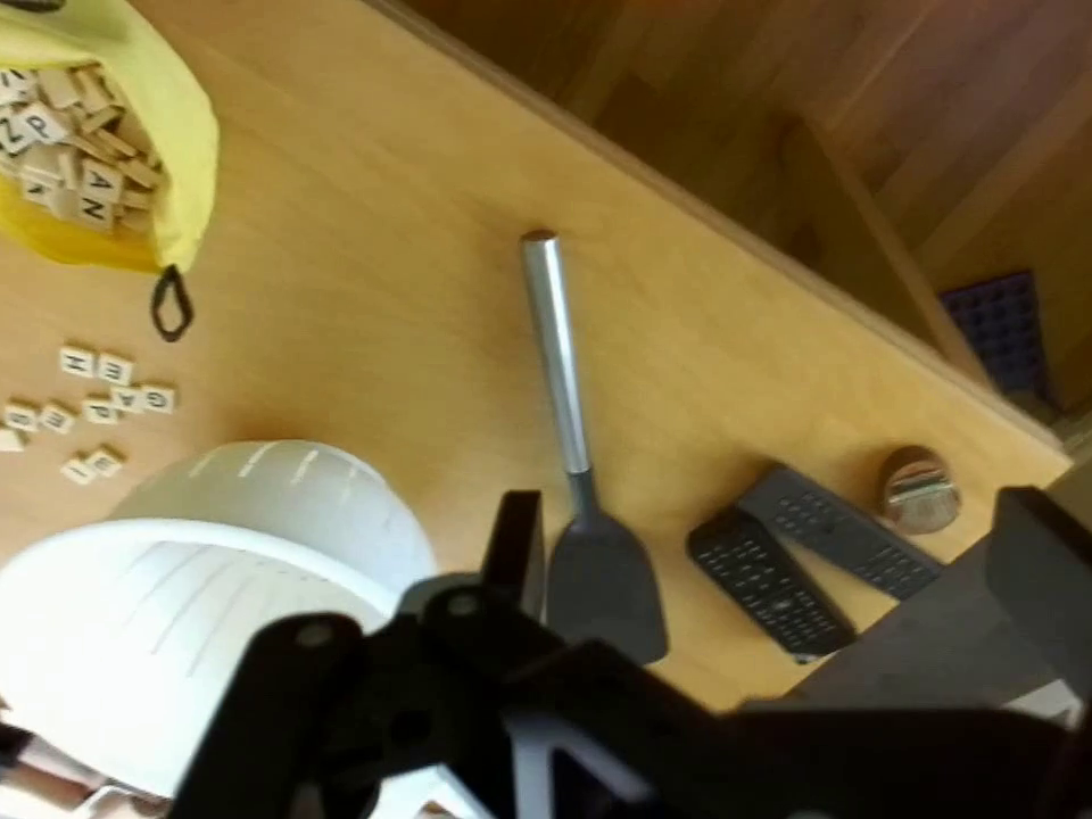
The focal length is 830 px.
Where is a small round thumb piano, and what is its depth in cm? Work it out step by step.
Pixel: (919, 491)
Endpoints: (882, 493), (959, 493)
Apparent span = 959 − 882 = 77 px
Real span ≈ 5.3 cm
Distance from the camera = focal length × real span / apparent span = 830 × 5.3 / 77 = 57.1 cm
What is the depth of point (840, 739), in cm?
9.2
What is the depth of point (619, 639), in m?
0.653
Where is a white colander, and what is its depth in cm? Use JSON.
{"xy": [189, 650], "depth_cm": 57.8}
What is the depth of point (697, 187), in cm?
127.2
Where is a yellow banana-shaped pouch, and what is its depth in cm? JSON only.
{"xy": [195, 148], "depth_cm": 41.9}
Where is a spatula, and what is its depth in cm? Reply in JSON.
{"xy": [562, 353], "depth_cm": 50.6}
